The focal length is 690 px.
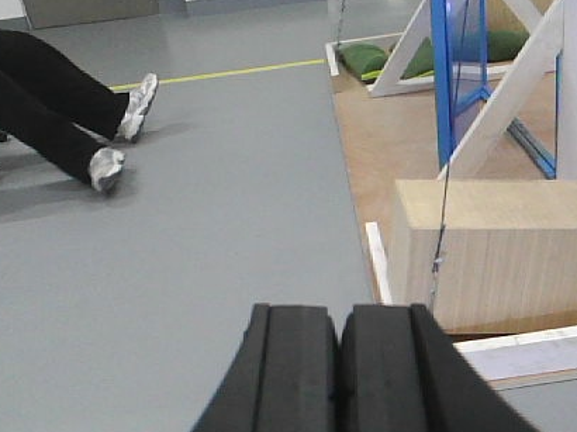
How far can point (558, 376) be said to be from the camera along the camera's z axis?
1.344m

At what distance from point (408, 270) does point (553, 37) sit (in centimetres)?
78.2

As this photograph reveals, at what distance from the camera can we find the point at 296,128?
2.771 metres

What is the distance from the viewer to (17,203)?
2.532 metres

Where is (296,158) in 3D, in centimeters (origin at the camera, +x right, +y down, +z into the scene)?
(2.8, -20.9, 250.9)

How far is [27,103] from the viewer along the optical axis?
94.67 inches

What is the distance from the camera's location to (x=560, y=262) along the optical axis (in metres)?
1.320

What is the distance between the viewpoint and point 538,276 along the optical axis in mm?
1335

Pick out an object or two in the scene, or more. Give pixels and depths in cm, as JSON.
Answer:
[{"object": "pale wooden box", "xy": [525, 253], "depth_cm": 131.1}]

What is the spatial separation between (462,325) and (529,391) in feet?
0.569

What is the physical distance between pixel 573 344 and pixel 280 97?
2.055m

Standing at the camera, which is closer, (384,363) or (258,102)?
(384,363)

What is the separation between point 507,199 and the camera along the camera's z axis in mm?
1385

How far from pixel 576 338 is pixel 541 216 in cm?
23.9

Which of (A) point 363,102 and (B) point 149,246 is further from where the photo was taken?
(A) point 363,102

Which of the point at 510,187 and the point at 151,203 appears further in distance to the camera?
the point at 151,203

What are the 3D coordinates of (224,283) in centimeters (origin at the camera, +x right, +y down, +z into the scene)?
(-16.7, 17.6, 186.0)

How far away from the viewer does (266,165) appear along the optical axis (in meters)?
2.498
